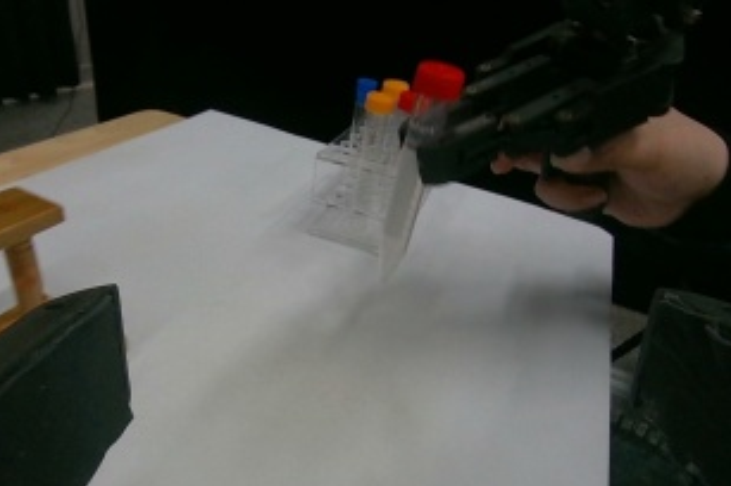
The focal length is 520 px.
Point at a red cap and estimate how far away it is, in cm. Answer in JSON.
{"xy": [436, 84], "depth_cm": 24.6}
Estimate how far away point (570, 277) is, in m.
0.444
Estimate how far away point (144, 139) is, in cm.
56.4
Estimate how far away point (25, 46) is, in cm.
215.1
